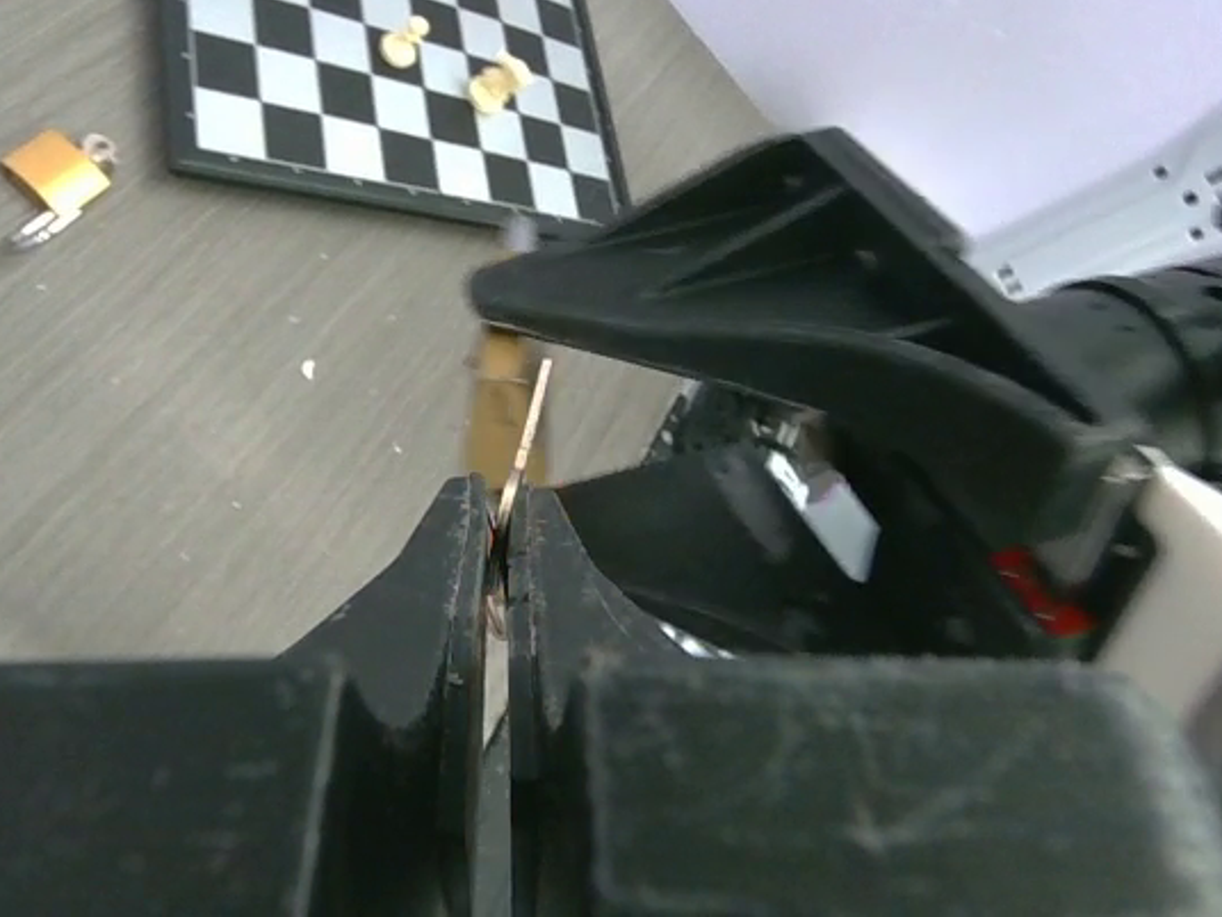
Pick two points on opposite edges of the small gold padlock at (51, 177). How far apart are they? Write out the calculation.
Real size: about 4.1 cm
Endpoints: (27, 142), (77, 216)
Size in the image = sqrt((77 - 27)^2 + (216 - 142)^2) = 89 px
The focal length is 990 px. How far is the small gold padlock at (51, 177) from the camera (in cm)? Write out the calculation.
Depth = focal length * real size / size in the image = 990 * 4.1 / 89 = 45.6 cm
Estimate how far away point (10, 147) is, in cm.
45.6
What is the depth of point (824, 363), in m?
0.172
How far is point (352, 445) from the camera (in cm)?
50.9
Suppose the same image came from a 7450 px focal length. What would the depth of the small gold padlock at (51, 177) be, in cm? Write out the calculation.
Depth = focal length * real size / size in the image = 7450 * 4.1 / 89 = 343.2 cm
